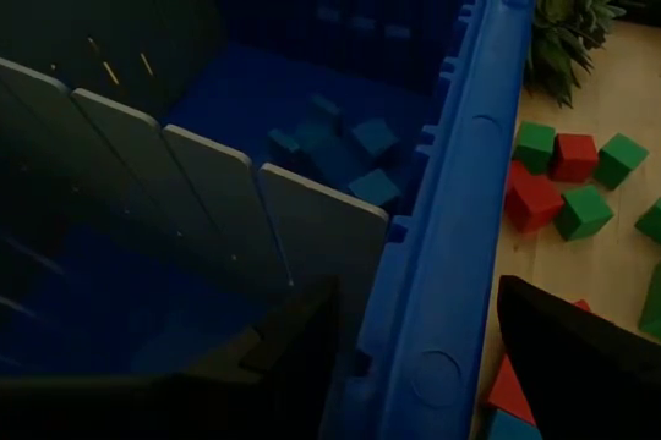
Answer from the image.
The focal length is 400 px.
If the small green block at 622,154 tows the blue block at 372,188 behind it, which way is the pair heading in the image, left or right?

right

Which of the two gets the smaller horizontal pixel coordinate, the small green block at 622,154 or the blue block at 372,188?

the blue block

